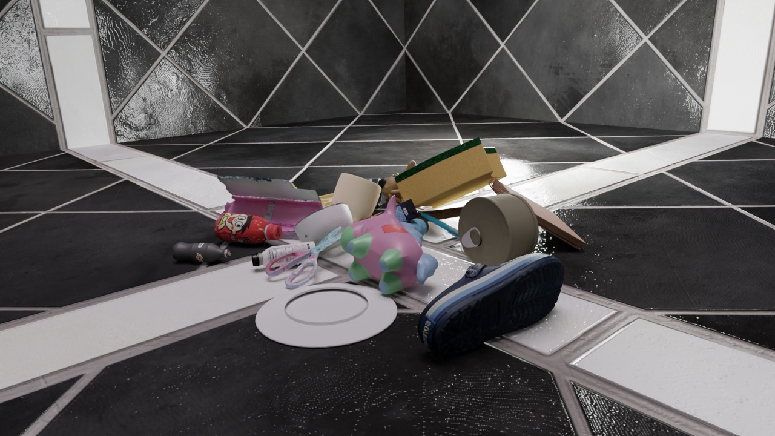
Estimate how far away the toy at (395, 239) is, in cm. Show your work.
Edges: (391, 196), (420, 284)
Physical span parallel to the image plane ≈ 15.6 cm
Span in pixels = √((420 − 391)² + (284 − 196)²) = 93 px
Focal length ≈ 560 px
Distance = focal length × physical span ÷ span in pixels = 560 × 15.6 ÷ 93 = 93.9 cm
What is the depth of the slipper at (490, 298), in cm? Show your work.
Edges: (417, 329), (563, 270)
Physical span parallel to the image plane ≈ 21.3 cm
Span in pixels = √((563 − 417)² + (329 − 270)²) = 157 px
Distance = focal length × physical span ÷ span in pixels = 560 × 21.3 ÷ 157 = 76.0 cm
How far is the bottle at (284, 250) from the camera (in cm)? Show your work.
Edges: (251, 255), (315, 246)
Physical span parallel to the image plane ≈ 11.7 cm
Span in pixels = √((315 − 251)² + (255 − 246)²) = 65 px
Distance = focal length × physical span ÷ span in pixels = 560 × 11.7 ÷ 65 = 100.8 cm
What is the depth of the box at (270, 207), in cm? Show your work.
Edges: (218, 176), (314, 211)
Physical span parallel to the image plane ≈ 21.6 cm
Span in pixels = √((314 − 218)² + (211 − 176)²) = 102 px
Distance = focal length × physical span ÷ span in pixels = 560 × 21.6 ÷ 102 = 118.6 cm
